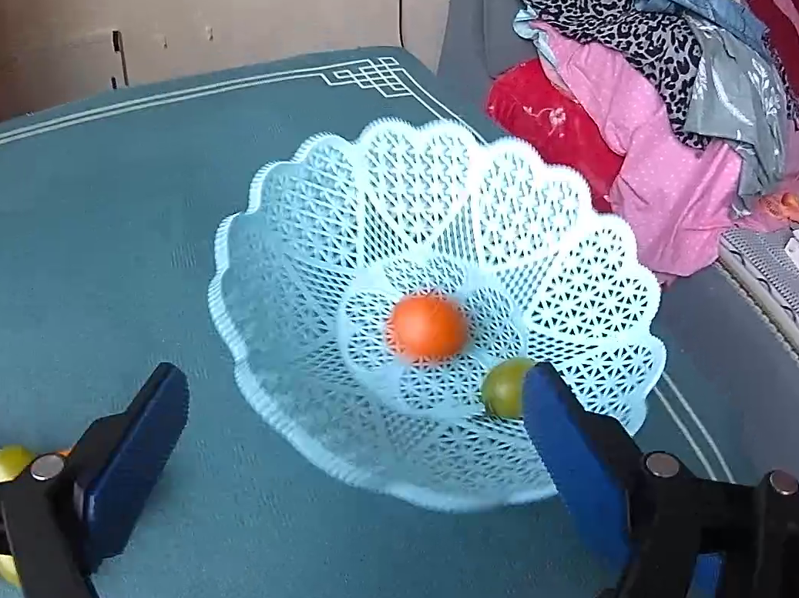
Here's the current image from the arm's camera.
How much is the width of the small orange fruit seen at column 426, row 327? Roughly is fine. around 4 centimetres
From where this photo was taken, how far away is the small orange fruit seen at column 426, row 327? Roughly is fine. around 21 centimetres
